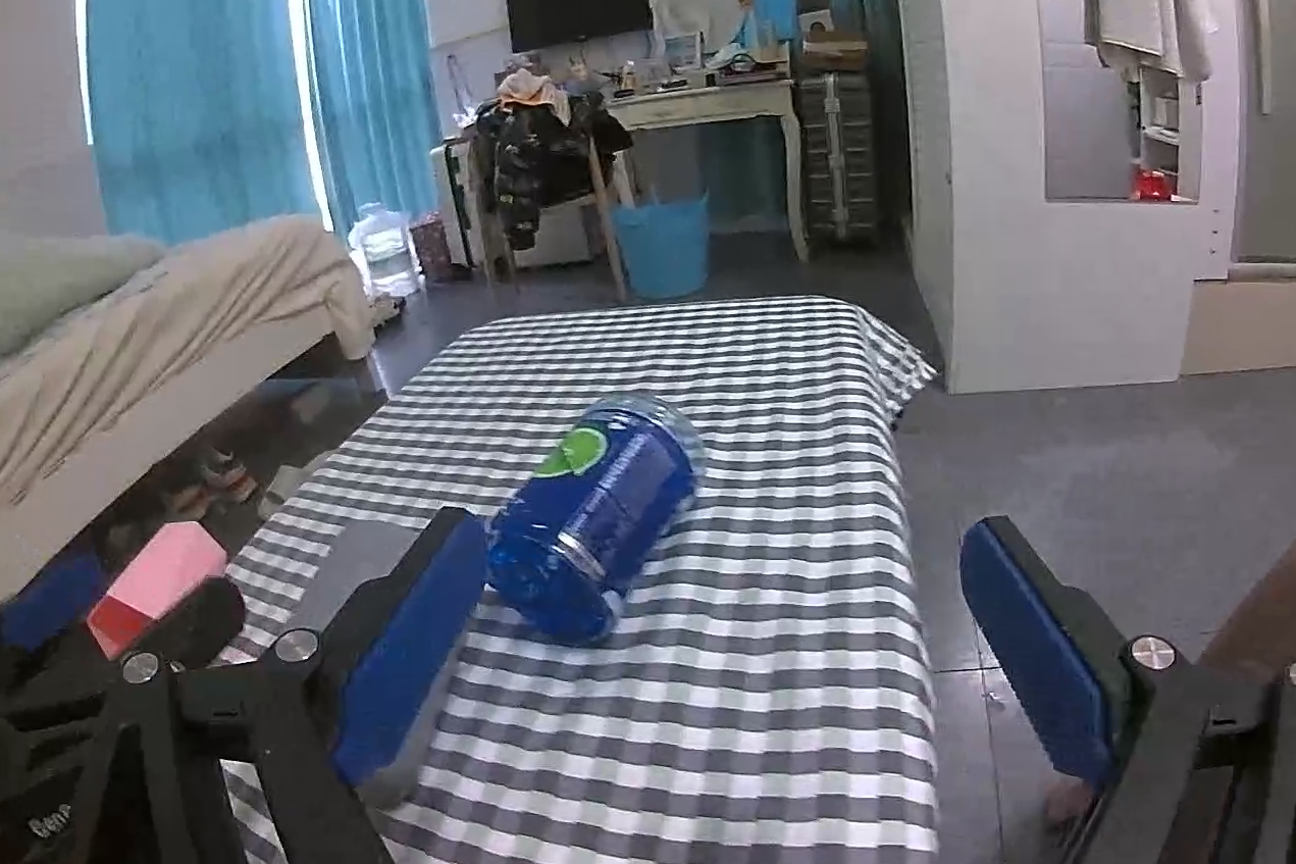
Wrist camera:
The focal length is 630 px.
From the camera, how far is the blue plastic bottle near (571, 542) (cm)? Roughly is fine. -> Depth: 22cm.
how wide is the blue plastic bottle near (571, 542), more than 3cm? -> Yes.
